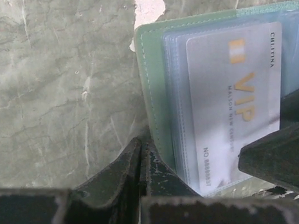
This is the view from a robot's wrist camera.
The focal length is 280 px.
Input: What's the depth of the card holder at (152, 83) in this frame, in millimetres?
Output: I'd estimate 142 mm.
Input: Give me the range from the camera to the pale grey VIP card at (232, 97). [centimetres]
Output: Around 14.4 cm.
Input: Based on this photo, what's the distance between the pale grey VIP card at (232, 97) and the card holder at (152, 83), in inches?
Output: Best guess: 1.7 in.
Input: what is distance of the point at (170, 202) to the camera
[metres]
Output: 0.033 m from the camera.
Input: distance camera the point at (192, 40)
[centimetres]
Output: Estimated at 13.1 cm.
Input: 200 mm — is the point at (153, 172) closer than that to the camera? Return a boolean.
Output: True
